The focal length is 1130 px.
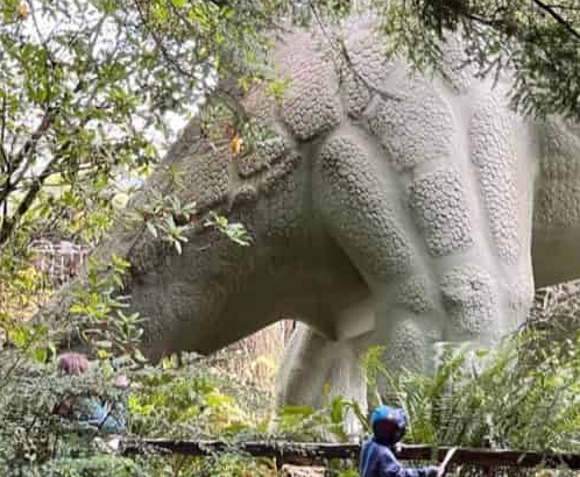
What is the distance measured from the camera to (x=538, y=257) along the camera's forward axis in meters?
7.22

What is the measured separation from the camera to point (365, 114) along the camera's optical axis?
6205 mm

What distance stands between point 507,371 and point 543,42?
3129mm

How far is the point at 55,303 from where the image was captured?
4.54m

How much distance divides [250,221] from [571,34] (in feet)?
10.9

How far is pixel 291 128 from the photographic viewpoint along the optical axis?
20.3 ft

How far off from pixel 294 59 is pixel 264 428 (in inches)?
84.9

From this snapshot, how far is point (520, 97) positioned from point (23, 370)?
5.09 ft

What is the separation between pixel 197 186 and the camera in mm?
6102

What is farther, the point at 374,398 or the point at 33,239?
the point at 374,398

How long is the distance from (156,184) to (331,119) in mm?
1014

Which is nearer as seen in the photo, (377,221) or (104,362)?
(104,362)

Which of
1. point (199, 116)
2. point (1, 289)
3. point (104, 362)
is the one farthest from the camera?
point (199, 116)

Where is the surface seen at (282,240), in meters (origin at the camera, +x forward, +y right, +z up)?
(6.27, -0.04, -0.01)

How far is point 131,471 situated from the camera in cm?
266

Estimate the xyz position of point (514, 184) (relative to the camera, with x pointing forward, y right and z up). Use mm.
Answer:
(6389, 1243, 298)

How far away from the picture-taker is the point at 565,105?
119 inches

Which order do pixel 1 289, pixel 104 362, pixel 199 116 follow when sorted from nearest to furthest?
1. pixel 104 362
2. pixel 1 289
3. pixel 199 116

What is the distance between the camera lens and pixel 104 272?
210 inches

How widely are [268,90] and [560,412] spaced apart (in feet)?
7.43

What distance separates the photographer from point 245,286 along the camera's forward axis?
252 inches

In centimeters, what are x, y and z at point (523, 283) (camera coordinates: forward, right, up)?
(626, 127, -25)

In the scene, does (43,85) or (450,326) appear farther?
(450,326)
